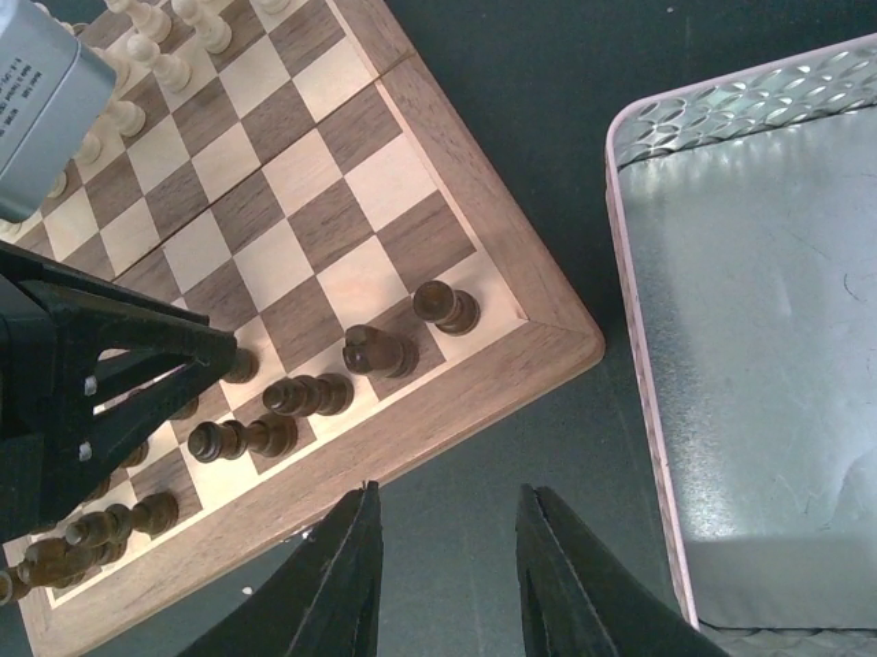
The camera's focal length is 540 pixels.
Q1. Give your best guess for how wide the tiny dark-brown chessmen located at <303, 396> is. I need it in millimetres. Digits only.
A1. 14

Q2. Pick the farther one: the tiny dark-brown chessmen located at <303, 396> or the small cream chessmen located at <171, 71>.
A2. small cream chessmen

